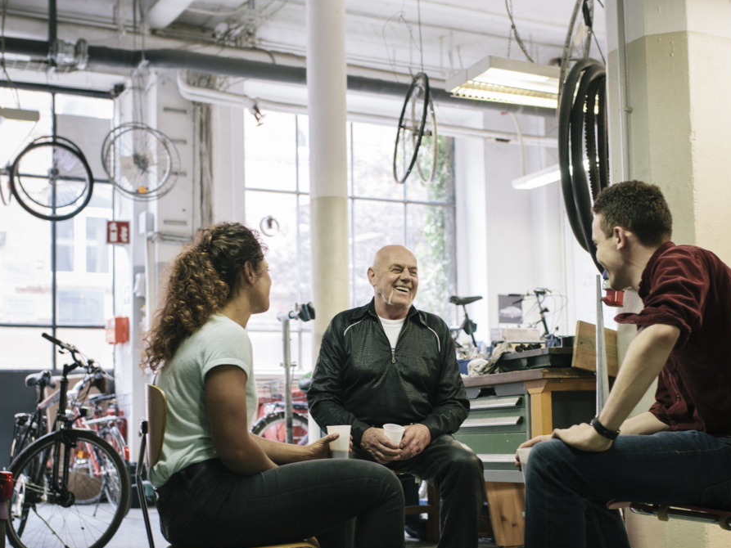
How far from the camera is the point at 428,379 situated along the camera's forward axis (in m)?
3.60

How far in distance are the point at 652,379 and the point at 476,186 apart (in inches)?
426

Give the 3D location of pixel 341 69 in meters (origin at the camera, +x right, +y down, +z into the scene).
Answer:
(-0.18, -1.55, 6.95)

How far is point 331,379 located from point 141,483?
4.27ft

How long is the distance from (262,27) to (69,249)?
352 centimetres

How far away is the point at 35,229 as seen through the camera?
10.9 metres

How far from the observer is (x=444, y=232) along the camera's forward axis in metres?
13.0

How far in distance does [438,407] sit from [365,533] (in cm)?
139

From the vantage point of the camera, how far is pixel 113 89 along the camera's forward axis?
10901 mm

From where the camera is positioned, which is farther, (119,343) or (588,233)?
(119,343)

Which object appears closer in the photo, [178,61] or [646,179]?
[646,179]

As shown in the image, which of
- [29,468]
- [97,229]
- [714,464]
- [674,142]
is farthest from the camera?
[97,229]

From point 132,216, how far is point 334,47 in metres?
4.34

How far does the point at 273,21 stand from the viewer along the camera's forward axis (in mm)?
10635

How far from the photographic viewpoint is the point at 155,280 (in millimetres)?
9698

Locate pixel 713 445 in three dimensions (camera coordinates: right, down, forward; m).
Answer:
(0.83, 0.41, 2.17)

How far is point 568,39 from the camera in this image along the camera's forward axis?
4959 mm

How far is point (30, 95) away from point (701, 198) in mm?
9283

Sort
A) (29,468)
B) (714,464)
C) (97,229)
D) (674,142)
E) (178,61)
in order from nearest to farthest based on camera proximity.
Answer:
(714,464) → (674,142) → (29,468) → (178,61) → (97,229)

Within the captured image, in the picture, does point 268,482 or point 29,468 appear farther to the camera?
point 29,468

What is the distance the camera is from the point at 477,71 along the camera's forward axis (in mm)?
5863

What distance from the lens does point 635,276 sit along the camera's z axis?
2.44 m

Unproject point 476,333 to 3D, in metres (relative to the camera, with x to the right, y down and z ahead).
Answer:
(1.54, 0.82, 12.66)
